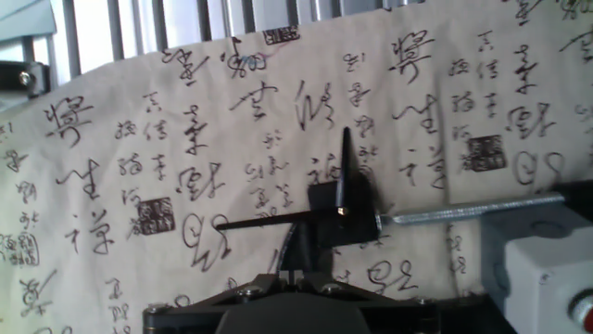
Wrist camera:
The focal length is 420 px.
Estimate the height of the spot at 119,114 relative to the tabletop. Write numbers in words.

zero centimetres

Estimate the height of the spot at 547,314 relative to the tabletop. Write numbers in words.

nine centimetres

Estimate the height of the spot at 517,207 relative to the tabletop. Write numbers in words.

two centimetres

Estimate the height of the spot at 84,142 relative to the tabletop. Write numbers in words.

zero centimetres

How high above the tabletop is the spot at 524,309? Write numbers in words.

seven centimetres

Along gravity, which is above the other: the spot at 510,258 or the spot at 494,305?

the spot at 510,258

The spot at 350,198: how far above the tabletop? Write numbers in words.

two centimetres

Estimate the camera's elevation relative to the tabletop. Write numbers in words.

thirty-seven centimetres

